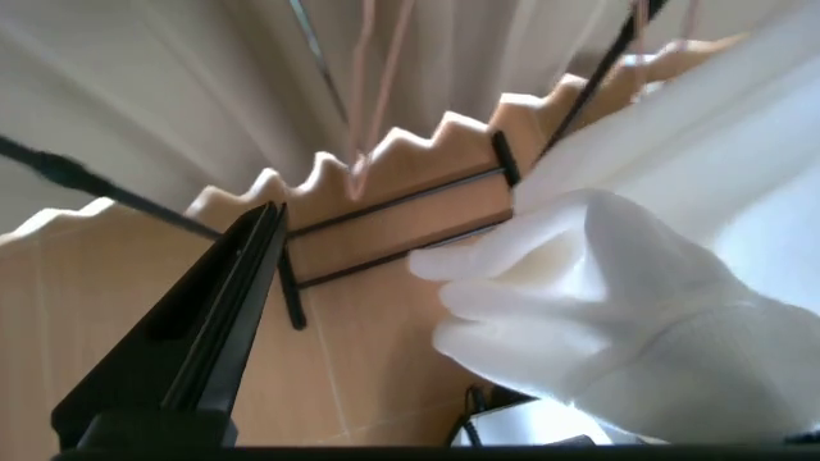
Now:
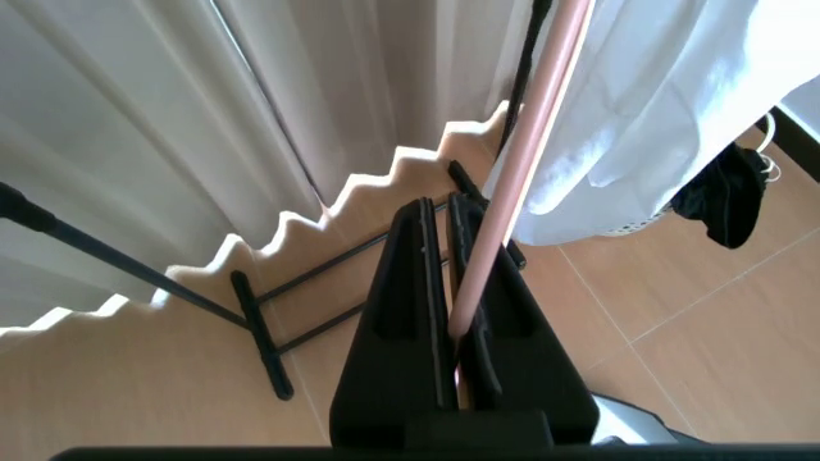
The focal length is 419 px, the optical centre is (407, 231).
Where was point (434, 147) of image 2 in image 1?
[485, 118]
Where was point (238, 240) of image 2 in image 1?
[274, 174]
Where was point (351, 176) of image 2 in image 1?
[393, 130]
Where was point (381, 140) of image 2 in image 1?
[430, 102]
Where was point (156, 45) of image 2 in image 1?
out of view
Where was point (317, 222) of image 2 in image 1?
[351, 169]
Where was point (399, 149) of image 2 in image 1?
[448, 113]
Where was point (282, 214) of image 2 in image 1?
[319, 154]
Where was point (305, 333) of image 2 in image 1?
[325, 275]
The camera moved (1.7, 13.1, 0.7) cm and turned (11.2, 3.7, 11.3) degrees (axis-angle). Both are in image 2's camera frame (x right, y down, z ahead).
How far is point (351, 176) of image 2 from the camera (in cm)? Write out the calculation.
Match in image 1: (393, 130)
Lens distortion: small
Corrected for the turn = (393, 130) rotated by (-11.2, -3.7, -11.3) degrees = (355, 220)
Parallax in y = 220 - 176 = 44 px
Pixels from centre = 220 - 231 = -11 px
Depth = (focal length · move down - pixels from centre · move ahead) / parallax = (419 · 13.1 - (-11) · 0.7) / 44 = (5488.9 - (-7.7)) / 44 = 5496.6 / 44 = 124.9 cm
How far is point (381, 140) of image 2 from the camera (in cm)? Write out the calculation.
Match in image 1: (430, 102)
Lens distortion: small
Corrected for the turn = (430, 102) rotated by (-11.2, -3.7, -11.3) degrees = (386, 188)
Parallax in y = 188 - 140 = 48 px
Pixels from centre = 188 - 231 = -43 px
Depth = (focal length · move down - pixels from centre · move ahead) / parallax = (419 · 13.1 - (-43) · 0.7) / 48 = (5488.9 - (-30.1)) / 48 = 5519 / 48 = 115.0 cm
